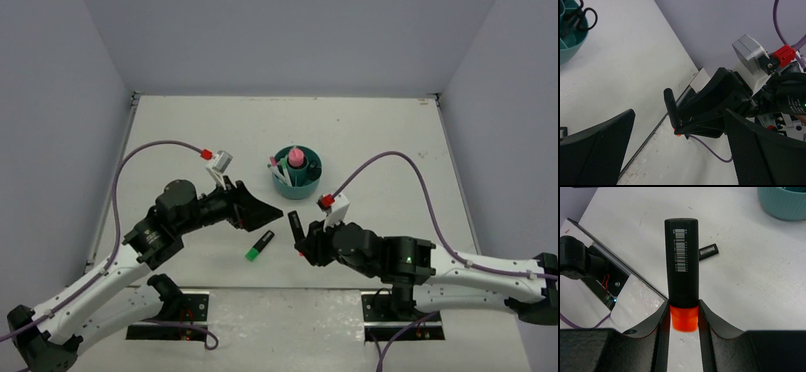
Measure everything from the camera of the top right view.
the held highlighter near (670, 109) camera range - 21.3 cm
the held highlighter near (670, 109) width across - 1.4 cm
